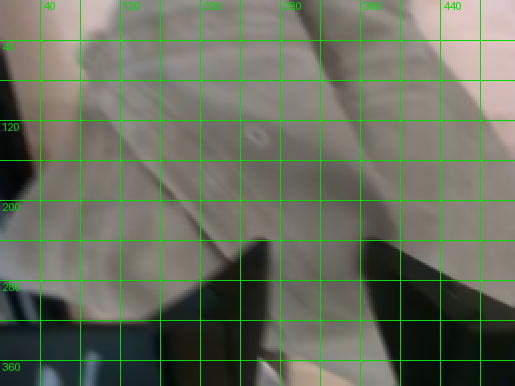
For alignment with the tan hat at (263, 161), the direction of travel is left.
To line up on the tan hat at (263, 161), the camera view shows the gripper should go up.
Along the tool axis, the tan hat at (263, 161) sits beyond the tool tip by 2cm.
